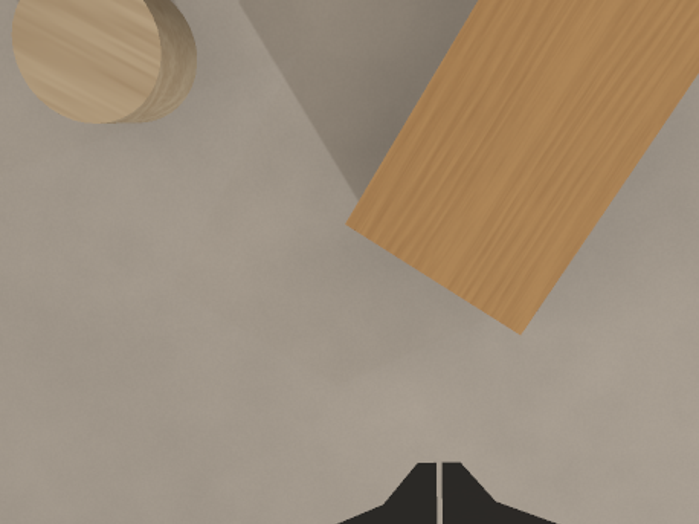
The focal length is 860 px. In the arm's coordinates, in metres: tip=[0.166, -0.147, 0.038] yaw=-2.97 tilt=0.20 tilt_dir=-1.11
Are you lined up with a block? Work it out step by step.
Block: pixel (531, 139)
Going straight down, the gripper lands at: (459, 336)
Error right in the picture ≈ 0.020 m
Error up in the picture ≈ 0.057 m
Picture right, in the arm's axes = (cos(yaw), sin(yaw)) = (cos(-2.97), sin(-2.97)) = (-0.985, -0.171)
Picture up, in the arm's axes = (-sin(yaw), cos(yaw)) = (0.171, -0.985)
Move = error right · picture right + error up · picture up = 0.020 · (-0.985, -0.171) + 0.057 · (0.171, -0.985) = (-0.010, -0.060) m
Target = tip + move = (0.166, -0.147) + (-0.010, -0.060) = (0.156, -0.207) m
Length of the move = √((-0.010)² + (-0.060)²) = 0.061 m
Lined up (within 0.02 m)? 0.061 ≥ 0.02, so no
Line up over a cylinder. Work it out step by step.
Cylinder: pixel (106, 57)
Going straight down, the gripper lands at: (459, 336)
Error right in the picture ≈ -0.085 m
Error up in the picture ≈ 0.079 m
Picture right, in the arm's axes = (cos(yaw), sin(yaw)) = (cos(-2.97), sin(-2.97)) = (-0.985, -0.171)
Picture up, in the arm's axes = (-sin(yaw), cos(yaw)) = (0.171, -0.985)
Move = error right · picture right + error up · picture up = -0.085 · (-0.985, -0.171) + 0.079 · (0.171, -0.985) = (0.097, -0.063) m
Target = tip + move = (0.166, -0.147) + (0.097, -0.063) = (0.263, -0.210) m
Length of the move = √(0.097² + (-0.063)²) = 0.116 m
Lined up before moving (within 0.02 m)? 0.116 ≥ 0.02, so no
